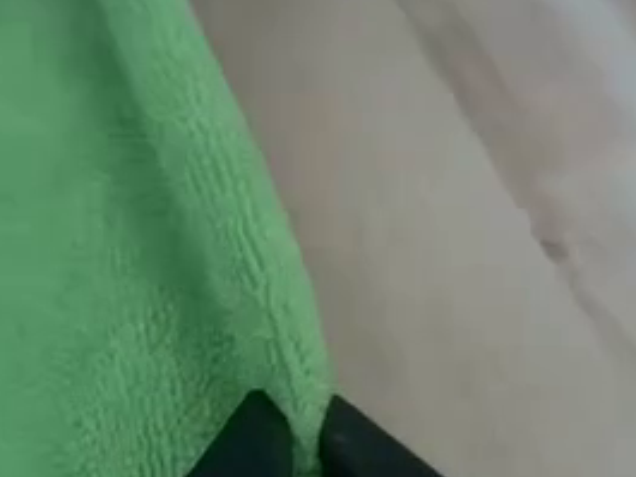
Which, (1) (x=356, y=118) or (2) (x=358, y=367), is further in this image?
(1) (x=356, y=118)

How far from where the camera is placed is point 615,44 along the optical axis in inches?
7.73

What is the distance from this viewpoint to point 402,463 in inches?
3.19

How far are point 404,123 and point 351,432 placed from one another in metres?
0.106

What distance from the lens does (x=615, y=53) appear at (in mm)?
195

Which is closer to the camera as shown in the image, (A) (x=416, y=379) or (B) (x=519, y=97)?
(A) (x=416, y=379)

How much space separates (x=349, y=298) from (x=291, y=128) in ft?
0.138

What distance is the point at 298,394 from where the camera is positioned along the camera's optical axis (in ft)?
0.332

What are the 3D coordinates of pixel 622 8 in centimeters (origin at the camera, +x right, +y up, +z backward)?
(7.2, 5.5, -20.0)

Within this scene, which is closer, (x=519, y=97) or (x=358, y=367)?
(x=358, y=367)

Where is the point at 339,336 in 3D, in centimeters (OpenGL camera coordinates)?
(0.4, -2.1, -16.3)

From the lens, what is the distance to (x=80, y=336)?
0.496ft

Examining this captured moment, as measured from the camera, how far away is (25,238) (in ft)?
0.519

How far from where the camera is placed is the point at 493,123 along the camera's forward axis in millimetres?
185

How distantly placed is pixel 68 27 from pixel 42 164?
3.5 cm

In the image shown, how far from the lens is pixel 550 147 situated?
185mm

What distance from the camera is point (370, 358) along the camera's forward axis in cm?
16.2

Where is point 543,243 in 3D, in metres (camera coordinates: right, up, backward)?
(0.048, -0.001, -0.176)

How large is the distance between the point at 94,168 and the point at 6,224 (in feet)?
0.073

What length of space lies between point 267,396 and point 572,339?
90mm
